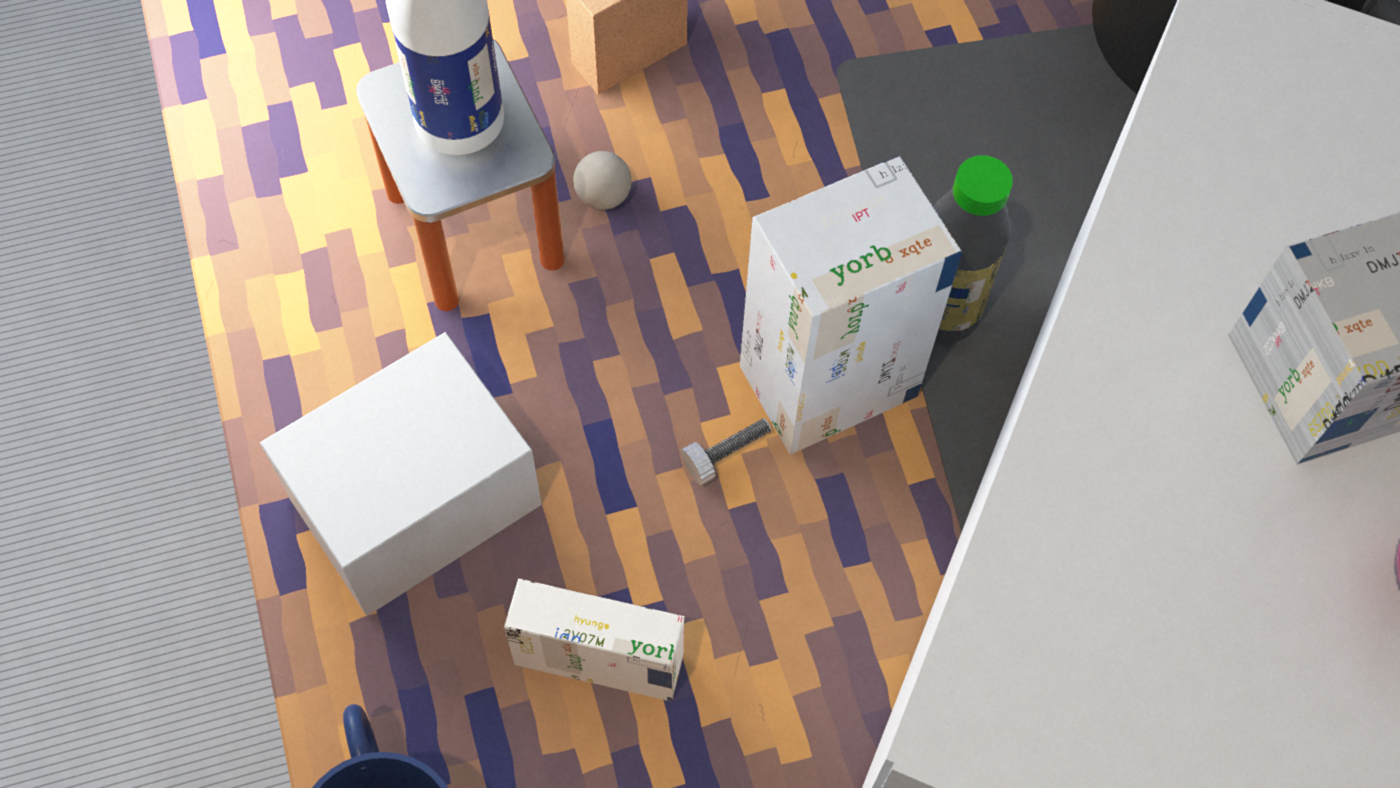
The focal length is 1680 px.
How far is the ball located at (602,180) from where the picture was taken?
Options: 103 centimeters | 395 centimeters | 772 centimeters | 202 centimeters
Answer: 103 centimeters
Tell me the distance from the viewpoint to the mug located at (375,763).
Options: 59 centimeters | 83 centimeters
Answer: 83 centimeters
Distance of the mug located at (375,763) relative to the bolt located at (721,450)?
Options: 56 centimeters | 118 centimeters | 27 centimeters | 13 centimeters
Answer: 27 centimeters
